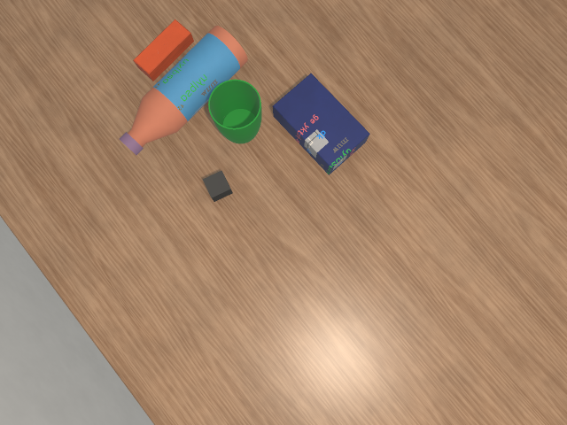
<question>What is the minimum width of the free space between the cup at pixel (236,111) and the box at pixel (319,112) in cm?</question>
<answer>~1.6 cm.</answer>
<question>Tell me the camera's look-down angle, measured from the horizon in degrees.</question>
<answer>~81°.</answer>
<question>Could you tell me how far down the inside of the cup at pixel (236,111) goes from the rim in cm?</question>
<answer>~7.8 cm.</answer>
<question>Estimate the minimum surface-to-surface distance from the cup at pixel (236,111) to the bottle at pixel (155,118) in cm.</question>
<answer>~1.8 cm.</answer>
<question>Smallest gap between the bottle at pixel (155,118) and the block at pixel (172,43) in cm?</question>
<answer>~2.4 cm.</answer>
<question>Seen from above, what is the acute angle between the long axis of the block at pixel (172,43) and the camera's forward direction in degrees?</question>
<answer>~44°.</answer>
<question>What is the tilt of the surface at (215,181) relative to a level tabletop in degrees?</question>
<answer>~0°.</answer>
